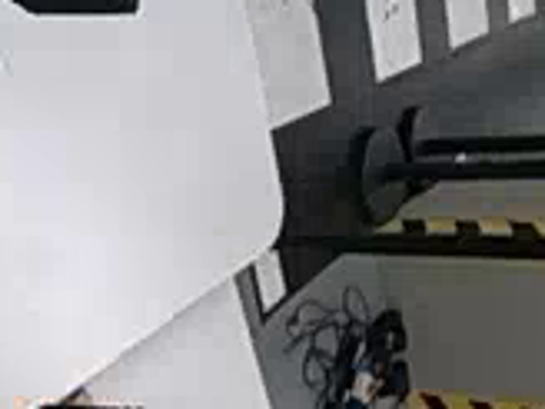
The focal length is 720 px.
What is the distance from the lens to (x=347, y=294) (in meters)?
2.245

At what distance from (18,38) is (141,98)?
3.55 inches

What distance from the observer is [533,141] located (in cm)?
244.2

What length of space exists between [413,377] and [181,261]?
84.49 inches

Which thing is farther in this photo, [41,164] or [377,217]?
[377,217]

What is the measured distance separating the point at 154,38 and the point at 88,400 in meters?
0.239

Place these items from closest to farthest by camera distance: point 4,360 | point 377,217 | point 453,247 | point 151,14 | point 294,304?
point 4,360
point 151,14
point 453,247
point 294,304
point 377,217

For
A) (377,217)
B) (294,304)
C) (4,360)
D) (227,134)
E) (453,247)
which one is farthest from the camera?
(377,217)

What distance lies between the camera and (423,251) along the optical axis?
4.820ft

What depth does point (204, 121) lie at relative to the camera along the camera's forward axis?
52.8cm

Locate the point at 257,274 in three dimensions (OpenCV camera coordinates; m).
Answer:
(-0.030, 0.177, 1.868)

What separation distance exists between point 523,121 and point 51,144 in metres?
3.908

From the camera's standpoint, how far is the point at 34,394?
1.373ft

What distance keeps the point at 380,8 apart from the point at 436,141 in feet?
1.760

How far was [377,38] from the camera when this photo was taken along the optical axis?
7.912 ft

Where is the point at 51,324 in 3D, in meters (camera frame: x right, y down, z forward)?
(-0.118, 0.066, 0.426)

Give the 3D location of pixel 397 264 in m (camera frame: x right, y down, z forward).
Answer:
(0.429, 0.205, 2.439)

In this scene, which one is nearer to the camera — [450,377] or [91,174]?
[91,174]

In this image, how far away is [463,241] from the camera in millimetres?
1423

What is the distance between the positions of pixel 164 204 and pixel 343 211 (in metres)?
1.770

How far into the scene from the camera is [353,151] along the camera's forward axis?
7.522ft

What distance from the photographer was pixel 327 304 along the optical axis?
7.057ft

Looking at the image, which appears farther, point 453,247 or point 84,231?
point 453,247
